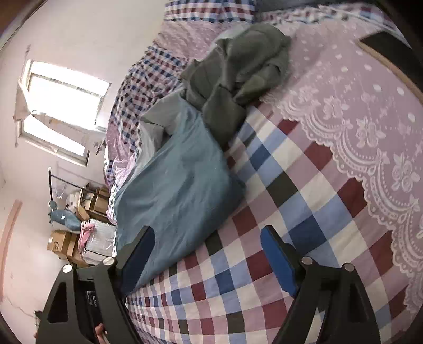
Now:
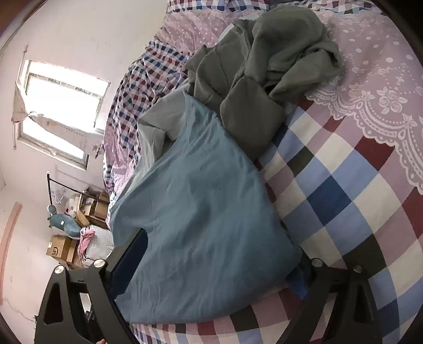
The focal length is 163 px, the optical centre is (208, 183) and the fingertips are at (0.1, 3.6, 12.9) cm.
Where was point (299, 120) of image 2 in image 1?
[253, 115]
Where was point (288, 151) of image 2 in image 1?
[244, 135]
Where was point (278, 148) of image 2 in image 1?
[239, 133]
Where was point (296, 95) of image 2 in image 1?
[252, 98]
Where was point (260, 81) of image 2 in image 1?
[230, 90]
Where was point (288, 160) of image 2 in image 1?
[243, 141]
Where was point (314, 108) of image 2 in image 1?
[263, 105]
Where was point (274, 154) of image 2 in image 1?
[236, 138]
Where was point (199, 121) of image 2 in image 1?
[189, 118]
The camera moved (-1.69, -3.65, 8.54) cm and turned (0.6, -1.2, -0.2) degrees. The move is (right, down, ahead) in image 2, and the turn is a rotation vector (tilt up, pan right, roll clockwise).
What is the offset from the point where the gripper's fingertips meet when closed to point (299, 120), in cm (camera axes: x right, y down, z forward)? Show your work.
In image 1: (253, 115)
Lens distortion: too large to triangulate
Depth by eye ≈ 12.8 cm
Right of the camera ≈ 8.6 cm
Down from the camera ≈ -5.9 cm
From the fingertips = (right, down, depth) − fingertips = (8.6, -5.9, 12.8) − (0.1, 3.6, 12.9) = (8.5, -9.5, -0.1) cm
Is that point where the fingertips would close? no
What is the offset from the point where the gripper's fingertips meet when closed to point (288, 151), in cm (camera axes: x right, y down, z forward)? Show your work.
In image 1: (244, 135)
Lens distortion: too large to triangulate
Depth by eye ≈ 13.2 cm
Right of the camera ≈ 7.1 cm
Down from the camera ≈ -2.9 cm
From the fingertips = (right, down, depth) − fingertips = (7.1, -2.9, 13.2) − (0.1, 3.6, 12.9) = (7.0, -6.5, 0.3) cm
Is that point where the fingertips would close? no
